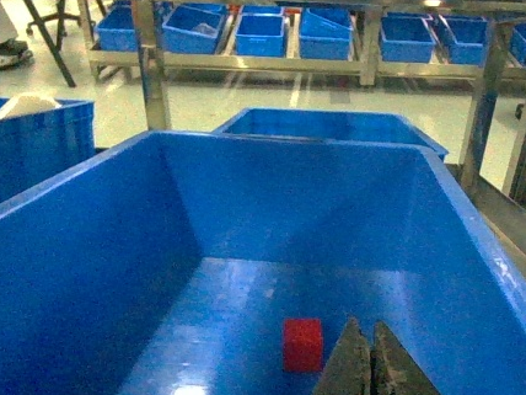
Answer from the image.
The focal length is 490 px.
Width-wise, the block at (304, 343) comes in at four centimetres.
Seen from the camera, the block at (304, 343) lies at a depth of forty-five centimetres.
